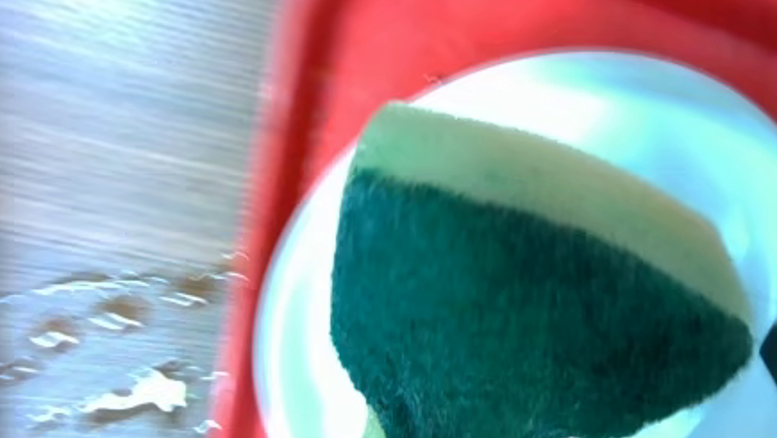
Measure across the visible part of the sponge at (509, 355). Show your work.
Real size: about 5.9 cm
Edges: (335, 344), (738, 371)
Size in the image = sqrt((738 - 335)^2 + (371 - 344)^2) = 404 px
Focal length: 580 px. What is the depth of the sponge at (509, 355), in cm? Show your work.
Depth = focal length * real size / size in the image = 580 * 5.9 / 404 = 8.5 cm
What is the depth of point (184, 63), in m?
0.163
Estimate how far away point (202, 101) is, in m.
0.167
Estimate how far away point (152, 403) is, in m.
0.198
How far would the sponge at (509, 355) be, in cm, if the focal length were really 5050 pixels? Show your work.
Depth = focal length * real size / size in the image = 5050 * 5.9 / 404 = 73.8 cm
